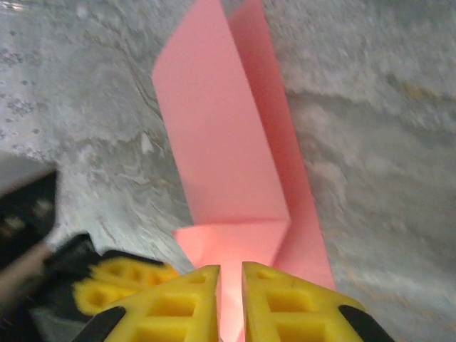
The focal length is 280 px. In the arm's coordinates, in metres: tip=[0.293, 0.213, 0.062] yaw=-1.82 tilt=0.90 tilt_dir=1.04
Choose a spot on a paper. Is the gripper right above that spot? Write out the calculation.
Paper: at (214, 144)
Going straight down, the gripper lands at: (314, 235)
Gap right in the image ≈ -0.067 m
Gap up in the image ≈ 0.035 m
Image right, in the arm's axes = (cos(yaw), sin(yaw)) = (cos(-1.82), sin(-1.82)) = (-0.247, -0.969)
Image up, in the arm's axes = (-sin(yaw), cos(yaw)) = (0.969, -0.247)
Move = gap right × image right + gap up × image up = -0.067 × (-0.247, -0.969) + 0.035 × (0.969, -0.247) = (0.050, 0.056) m
New position = tip + move = (0.293, 0.213) + (0.050, 0.056) = (0.343, 0.269) m
Distance to move = √(0.050² + 0.056²) = 0.075 m
Lined up (within 0.02 m)? 0.075 ≥ 0.02, so no
